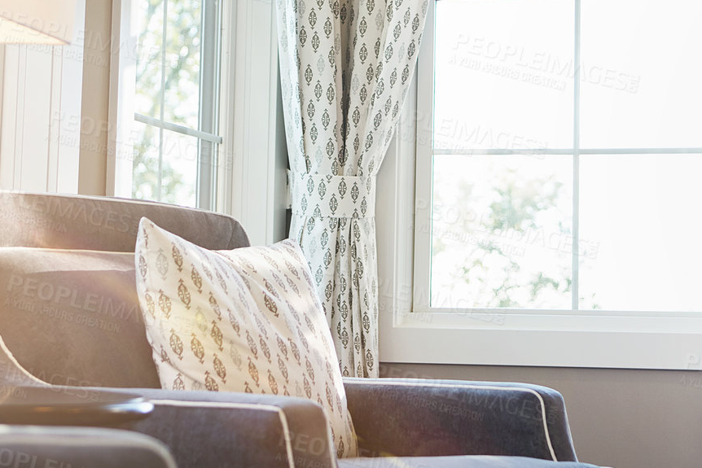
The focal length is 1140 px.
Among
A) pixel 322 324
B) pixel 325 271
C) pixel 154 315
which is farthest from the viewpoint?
pixel 325 271

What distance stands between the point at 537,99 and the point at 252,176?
882 millimetres

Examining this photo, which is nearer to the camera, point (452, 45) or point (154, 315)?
point (154, 315)

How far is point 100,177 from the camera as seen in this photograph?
256 cm

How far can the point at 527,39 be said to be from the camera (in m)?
3.42

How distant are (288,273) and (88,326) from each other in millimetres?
478

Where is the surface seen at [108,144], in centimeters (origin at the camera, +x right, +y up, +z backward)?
(-53, 20, -256)

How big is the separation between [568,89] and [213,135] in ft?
3.48

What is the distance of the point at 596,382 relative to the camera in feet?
10.6

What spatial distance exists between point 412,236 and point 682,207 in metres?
0.82

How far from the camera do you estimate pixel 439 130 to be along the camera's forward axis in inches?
137

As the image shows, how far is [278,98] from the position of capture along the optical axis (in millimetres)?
3460

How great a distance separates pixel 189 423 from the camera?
1.40 metres

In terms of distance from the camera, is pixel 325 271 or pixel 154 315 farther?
pixel 325 271

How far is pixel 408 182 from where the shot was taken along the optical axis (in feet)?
11.4

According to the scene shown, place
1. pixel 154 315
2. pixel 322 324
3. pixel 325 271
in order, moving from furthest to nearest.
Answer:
pixel 325 271 > pixel 322 324 > pixel 154 315

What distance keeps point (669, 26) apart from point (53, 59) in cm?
184

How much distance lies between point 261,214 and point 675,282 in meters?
1.24

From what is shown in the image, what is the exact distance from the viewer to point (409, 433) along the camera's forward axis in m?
2.15

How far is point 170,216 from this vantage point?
86.2 inches

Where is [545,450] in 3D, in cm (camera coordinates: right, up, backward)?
(35, -39, -208)

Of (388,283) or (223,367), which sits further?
(388,283)

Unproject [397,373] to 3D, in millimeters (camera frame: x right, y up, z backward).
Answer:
(138, -409, -3399)
